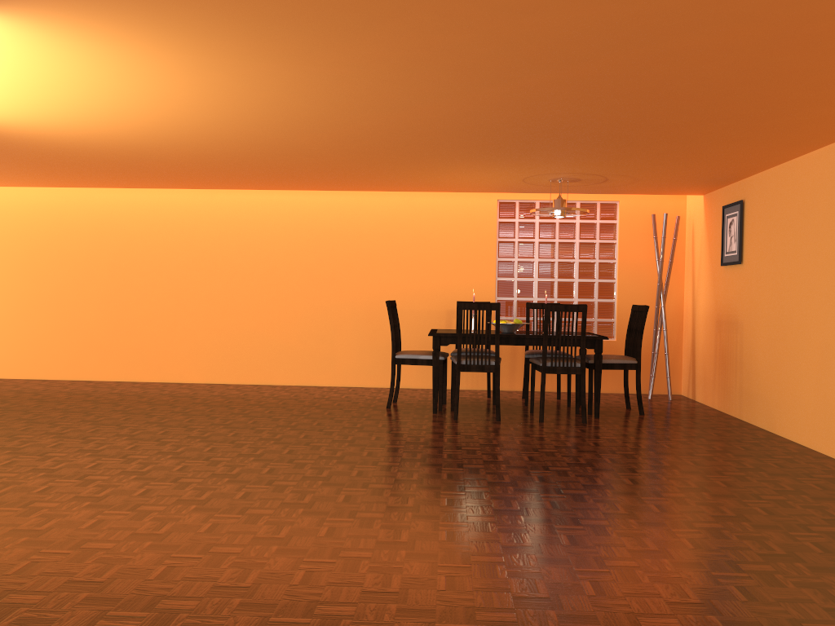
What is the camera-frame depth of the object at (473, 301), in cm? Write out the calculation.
Edge pixels: (474, 288), (474, 324)
True size across the line of sight ≈ 27.2 cm
Size in the image = 324 - 288 = 36 px
Focal length ≈ 720 px
Depth = focal length × true size / size in the image = 720 × 27.2 / 36 = 544.0 cm
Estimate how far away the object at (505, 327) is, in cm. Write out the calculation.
Edge pixels: (490, 326), (524, 326)
True size across the line of sight ≈ 25.2 cm
Size in the image = 524 - 490 = 34 px
Depth = focal length × true size / size in the image = 720 × 25.2 / 34 = 533.6 cm
